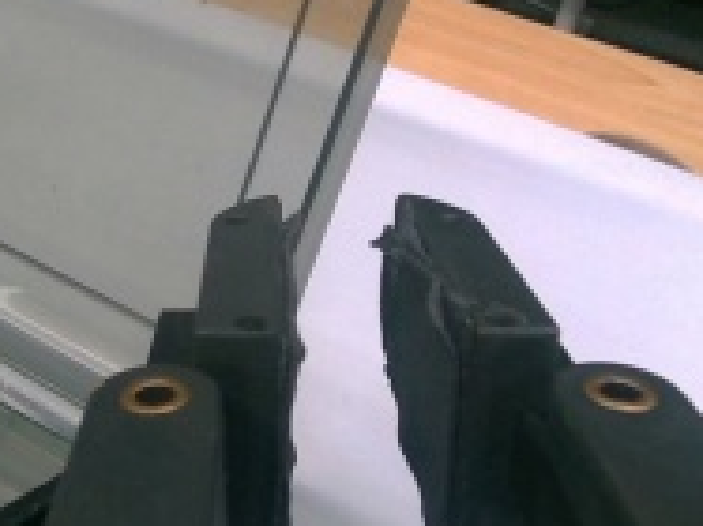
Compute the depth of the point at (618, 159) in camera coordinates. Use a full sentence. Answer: From where the picture was taken, the point at (618, 159) is about 25.1 cm away.
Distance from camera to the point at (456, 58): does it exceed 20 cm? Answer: yes
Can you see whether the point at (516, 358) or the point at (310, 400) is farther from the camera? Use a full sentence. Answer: Comparing how far the point at (516, 358) and the point at (310, 400) are from the camera, the farther is the point at (310, 400).
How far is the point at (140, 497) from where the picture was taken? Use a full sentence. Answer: The depth of the point at (140, 497) is 5.6 cm.
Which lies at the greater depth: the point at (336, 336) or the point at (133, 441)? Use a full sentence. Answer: Comparing the point at (336, 336) with the point at (133, 441), the object at greater depth is the point at (336, 336).
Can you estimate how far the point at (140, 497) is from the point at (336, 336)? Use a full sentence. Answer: The vector from the point at (336, 336) to the point at (140, 497) has a length of 13.3 cm.
